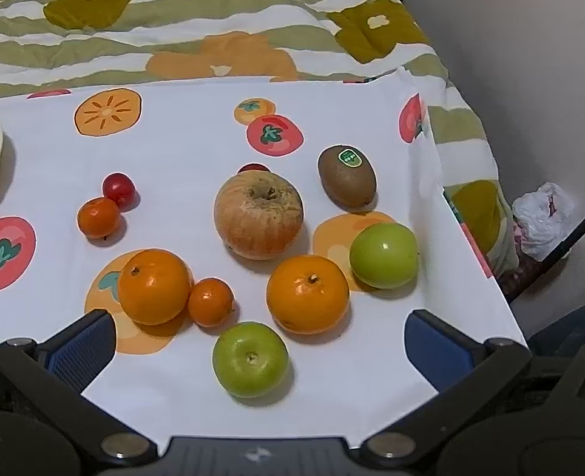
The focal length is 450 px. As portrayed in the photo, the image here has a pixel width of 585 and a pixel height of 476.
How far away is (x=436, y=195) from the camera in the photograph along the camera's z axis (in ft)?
1.216

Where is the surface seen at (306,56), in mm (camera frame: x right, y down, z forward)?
(30, -350, 831)

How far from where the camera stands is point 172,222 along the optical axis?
0.402 metres

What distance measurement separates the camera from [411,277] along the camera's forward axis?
353 mm

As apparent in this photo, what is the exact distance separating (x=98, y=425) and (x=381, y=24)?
0.994 meters

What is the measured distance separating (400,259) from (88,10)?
3.210 ft

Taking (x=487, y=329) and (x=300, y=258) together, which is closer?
(x=487, y=329)

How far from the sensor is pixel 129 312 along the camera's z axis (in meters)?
0.324

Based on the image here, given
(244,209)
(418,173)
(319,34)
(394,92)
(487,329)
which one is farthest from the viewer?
(319,34)

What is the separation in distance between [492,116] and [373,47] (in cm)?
37.5

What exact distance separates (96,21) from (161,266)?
0.863m

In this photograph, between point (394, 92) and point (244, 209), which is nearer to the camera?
point (244, 209)

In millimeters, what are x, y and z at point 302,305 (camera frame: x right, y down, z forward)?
(7, 48, 323)

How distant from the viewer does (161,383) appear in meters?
0.320

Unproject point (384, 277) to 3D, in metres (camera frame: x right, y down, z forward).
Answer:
(0.072, 0.031, 0.352)

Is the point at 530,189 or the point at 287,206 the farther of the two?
the point at 530,189

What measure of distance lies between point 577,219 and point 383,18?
0.590 metres

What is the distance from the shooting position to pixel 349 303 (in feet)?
1.213

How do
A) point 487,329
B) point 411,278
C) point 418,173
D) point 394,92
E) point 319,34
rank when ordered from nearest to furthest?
point 487,329 < point 411,278 < point 418,173 < point 394,92 < point 319,34

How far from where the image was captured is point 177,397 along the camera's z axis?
1.034 feet

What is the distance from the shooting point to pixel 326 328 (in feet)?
1.091

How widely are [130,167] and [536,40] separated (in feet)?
2.794

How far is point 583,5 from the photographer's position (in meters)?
0.628
